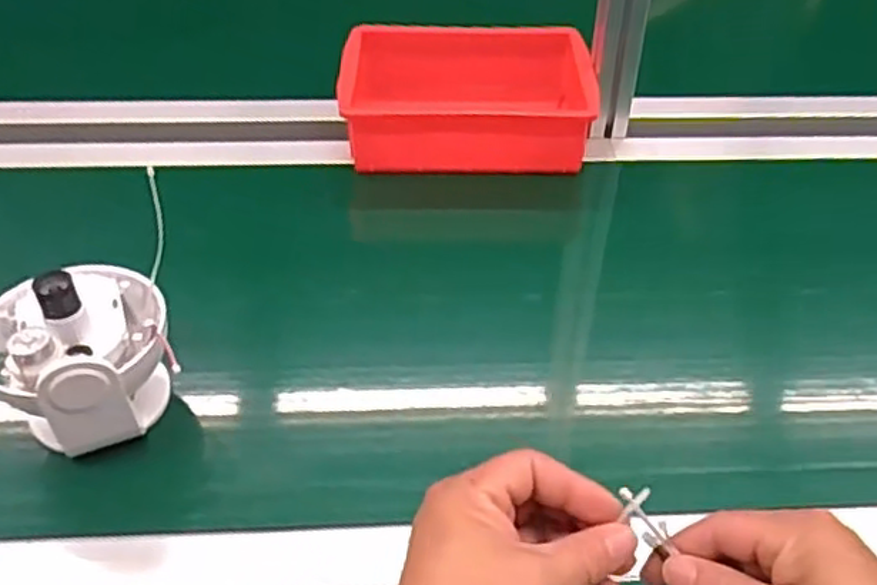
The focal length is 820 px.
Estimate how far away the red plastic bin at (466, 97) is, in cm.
84.8
